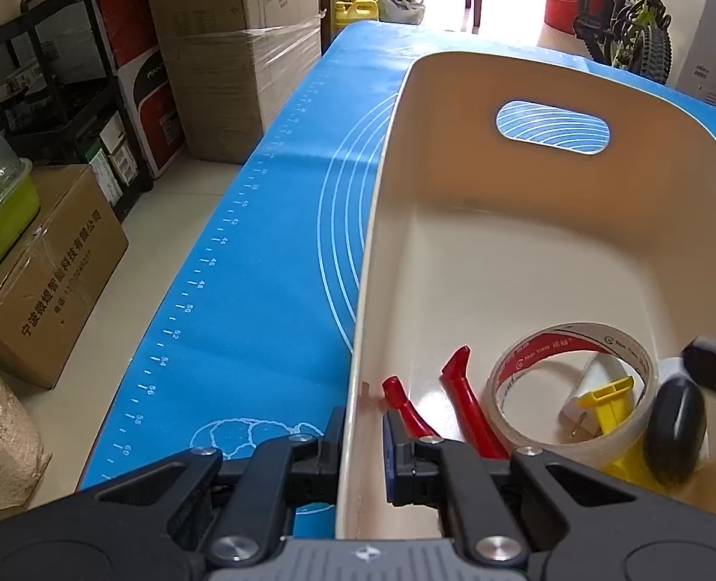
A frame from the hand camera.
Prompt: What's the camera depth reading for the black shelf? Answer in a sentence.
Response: The distance from the camera to the black shelf is 697 mm.

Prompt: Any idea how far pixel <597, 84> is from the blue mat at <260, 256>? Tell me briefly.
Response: Straight-line distance, pixel <597, 84> to the blue mat at <260, 256>: 247 mm.

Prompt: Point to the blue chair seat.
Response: I can't see the blue chair seat here.

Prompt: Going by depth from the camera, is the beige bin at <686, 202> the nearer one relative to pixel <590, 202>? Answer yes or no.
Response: Yes.

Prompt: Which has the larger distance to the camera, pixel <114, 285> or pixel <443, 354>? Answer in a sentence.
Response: Comparing pixel <114, 285> with pixel <443, 354>, the object at greater depth is pixel <114, 285>.

